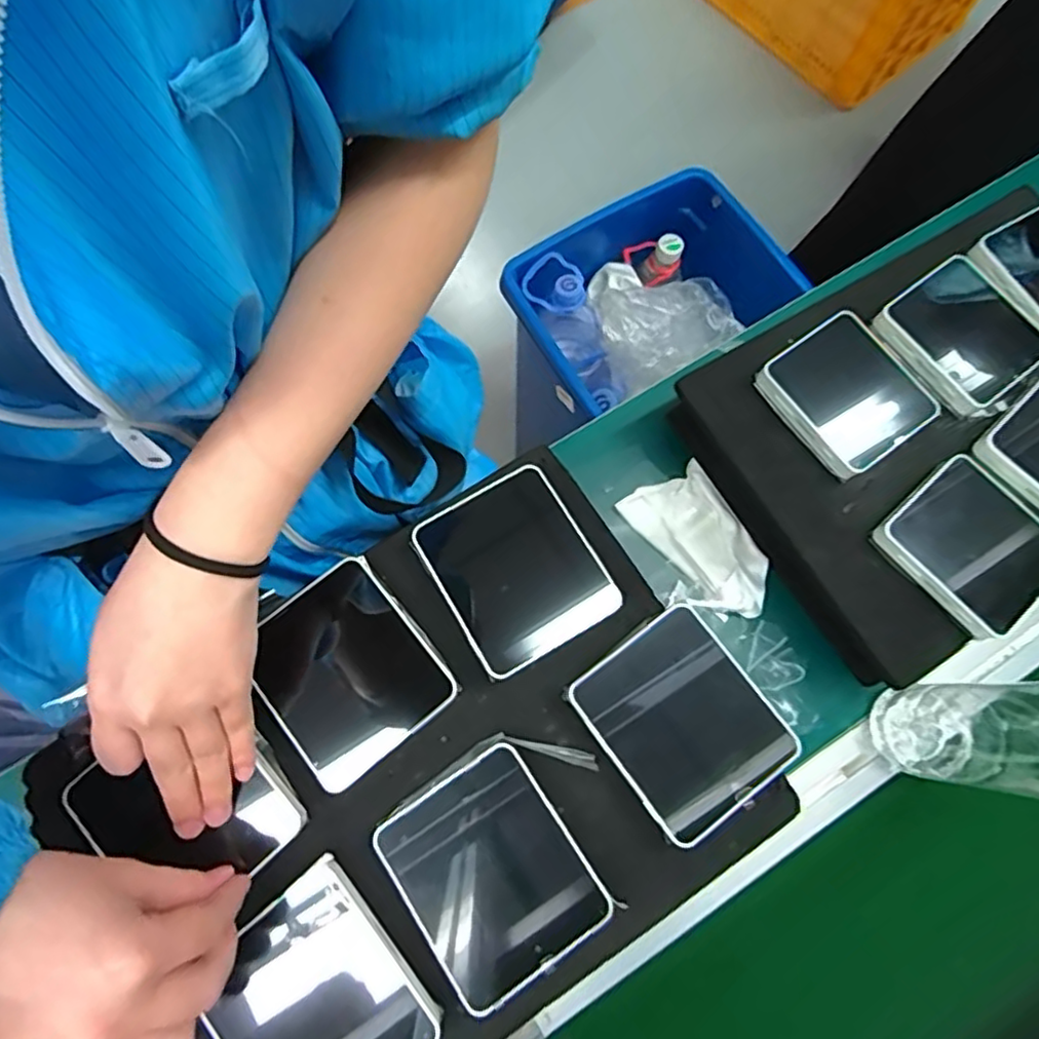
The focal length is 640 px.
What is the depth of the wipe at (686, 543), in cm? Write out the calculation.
Edge pixels: (673, 478), (755, 618)
Real span ≈ 12.5 cm
Span in pixels = √((755 - 673)² + (618 - 478)²) = 162 px
Distance = focal length · real span / span in pixels = 640 · 12.5 / 162 = 49.4 cm
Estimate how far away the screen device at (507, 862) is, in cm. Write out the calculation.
Edge pixels: (431, 787), (546, 967)
Real span ≈ 10.6 cm
Span in pixels = √((546 - 431)² + (967 - 787)²) = 214 px
Distance = focal length · real span / span in pixels = 640 · 10.6 / 214 = 31.7 cm
